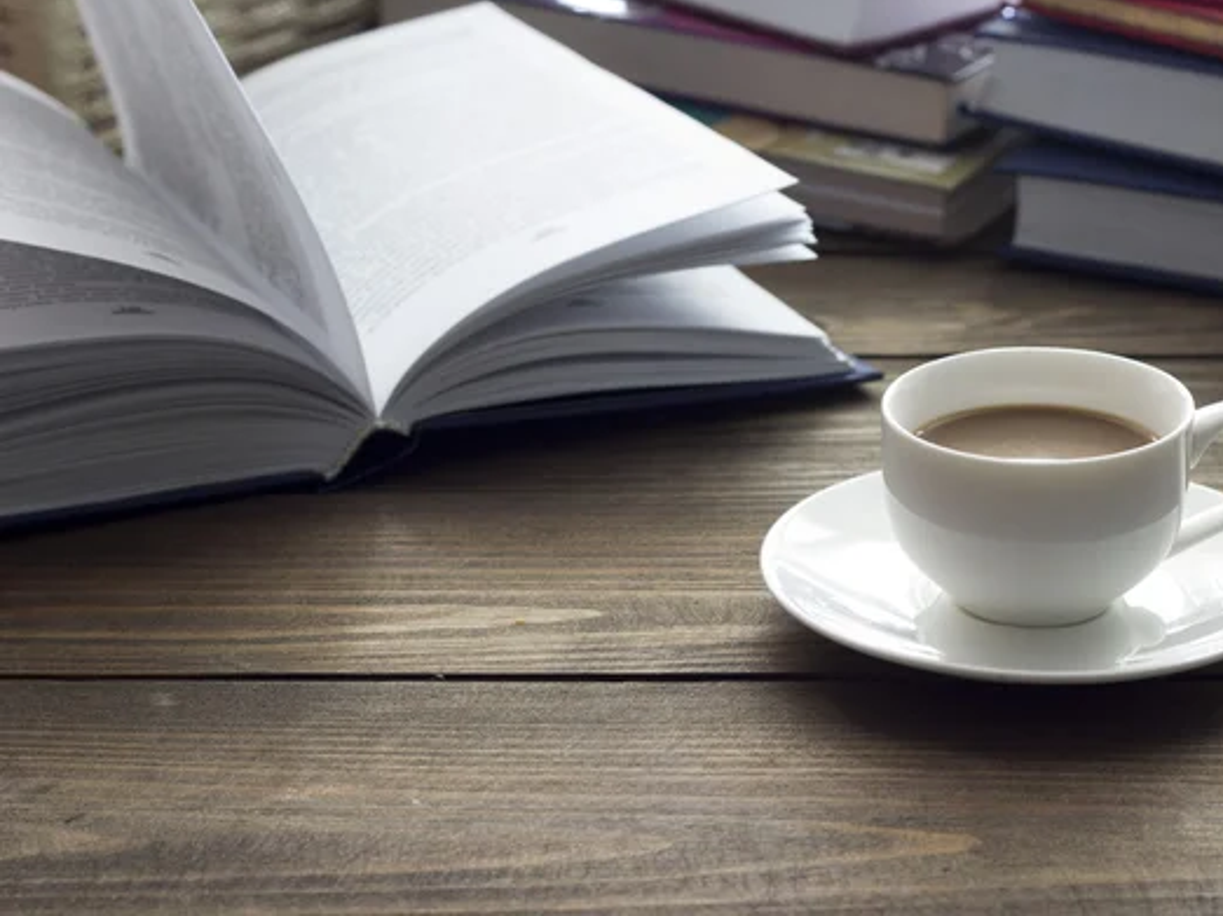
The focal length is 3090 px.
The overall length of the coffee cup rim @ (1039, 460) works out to 8.4 centimeters.
